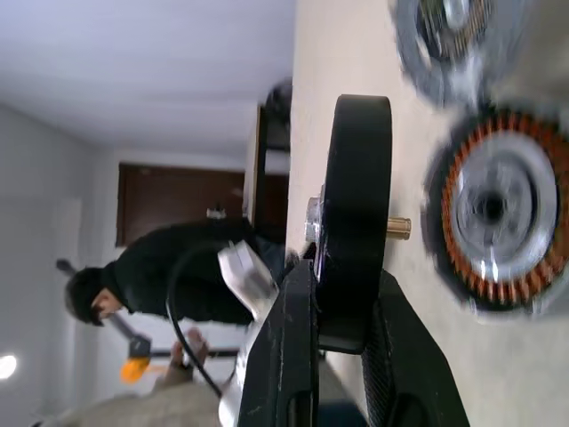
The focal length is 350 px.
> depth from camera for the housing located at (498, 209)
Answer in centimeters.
About 15.4 centimeters.
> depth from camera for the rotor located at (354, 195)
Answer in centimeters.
About 7.8 centimeters.
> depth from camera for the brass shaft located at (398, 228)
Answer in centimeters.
About 9.9 centimeters.
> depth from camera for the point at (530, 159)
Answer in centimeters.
About 14.0 centimeters.
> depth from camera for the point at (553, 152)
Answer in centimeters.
About 13.1 centimeters.
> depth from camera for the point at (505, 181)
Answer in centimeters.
About 15.1 centimeters.
